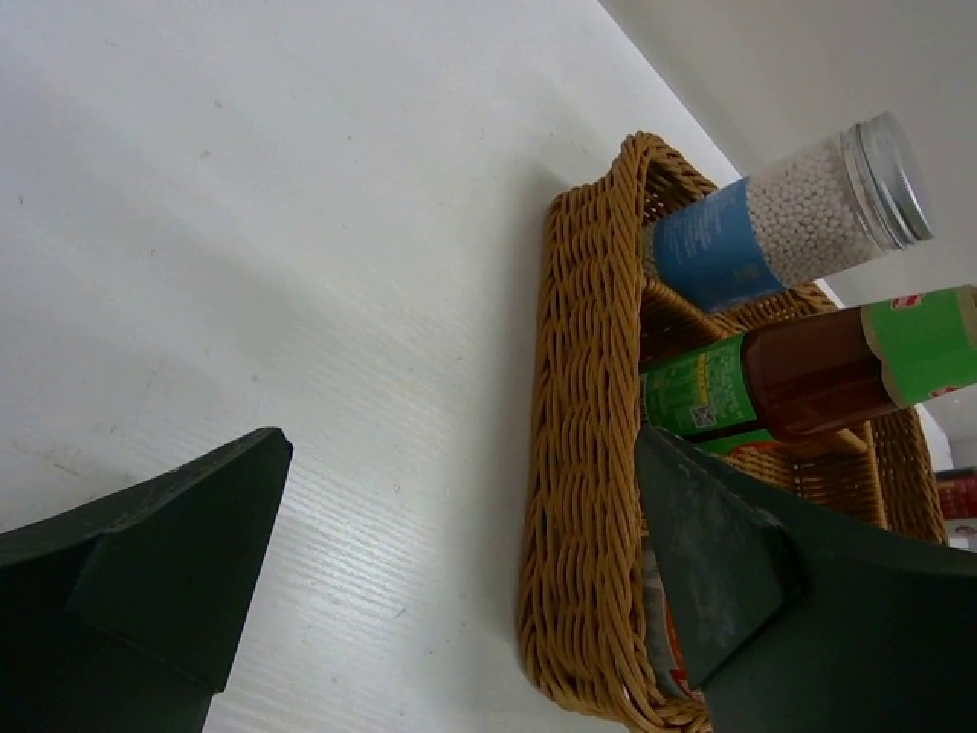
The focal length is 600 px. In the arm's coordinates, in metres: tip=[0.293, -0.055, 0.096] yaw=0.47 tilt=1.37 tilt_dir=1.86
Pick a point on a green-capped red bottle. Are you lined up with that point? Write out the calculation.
Green-capped red bottle: at (791, 381)
Spot straight below the gripper: (307, 497)
Error right in the picture ≈ 0.145 m
Error up in the picture ≈ 0.046 m
Picture right, in the arm's axes = (cos(yaw), sin(yaw)) = (cos(0.47), sin(0.47)) = (0.892, 0.453)
Picture up, in the arm's axes = (-sin(yaw), cos(yaw)) = (-0.453, 0.892)
Move = error right * picture right + error up * picture up = 0.145 * (0.892, 0.453) + 0.046 * (-0.453, 0.892) = (0.109, 0.107) m
Target = tip + move = (0.293, -0.055) + (0.109, 0.107) = (0.402, 0.052) m
Length of the move = sqrt(0.109^2 + 0.107^2) = 0.153 m
Lined up (within 0.02 m)? 0.153 >= 0.02, so no
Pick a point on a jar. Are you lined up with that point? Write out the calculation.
Jar: at (840, 205)
Spot straight below the gripper: (307, 497)
Error right in the picture ≈ 0.153 m
Error up in the picture ≈ 0.118 m
Picture right, in the arm's axes = (cos(yaw), sin(yaw)) = (cos(0.47), sin(0.47)) = (0.892, 0.453)
Picture up, in the arm's axes = (-sin(yaw), cos(yaw)) = (-0.453, 0.892)
Move = error right * picture right + error up * picture up = 0.153 * (0.892, 0.453) + 0.118 * (-0.453, 0.892) = (0.083, 0.175) m
Target = tip + move = (0.293, -0.055) + (0.083, 0.175) = (0.376, 0.120) m
Length of the move = sqrt(0.083^2 + 0.175^2) = 0.194 m
Lined up (within 0.02 m)? 0.194 >= 0.02, so no
